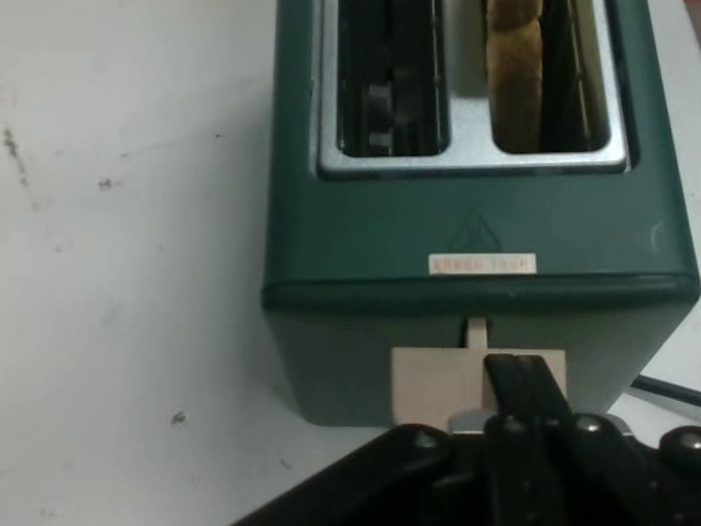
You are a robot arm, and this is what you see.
For the toaster at [474, 268] and the point at [67, 287], whose distance to the camera is larger?
1) the point at [67, 287] 2) the toaster at [474, 268]
Answer:
1
What's the straight distance from the point at [404, 265] over to the point at [67, 287]?
1) 17 cm 2) 24 cm
Answer:
2
Is the point at [424, 275] at a shallower depth than the point at [607, 453]?
1) Yes 2) No
Answer:
2
Is the point at [618, 218] farther from the camera than the point at [332, 423], or is it the other way around?
1) the point at [618, 218] 2) the point at [332, 423]
Answer:
2
In this picture, how far from the camera is the point at [484, 237]?
1) 24 cm 2) 9 cm 3) 15 cm 4) 6 cm
Answer:
1
How long would a straight line from the point at [332, 423] to the toaster at [474, 268] be?
1) 15 cm 2) 10 cm
Answer:
1
does the point at [404, 265] sit further than 30 cm away from the lens
1) Yes 2) No
Answer:
2
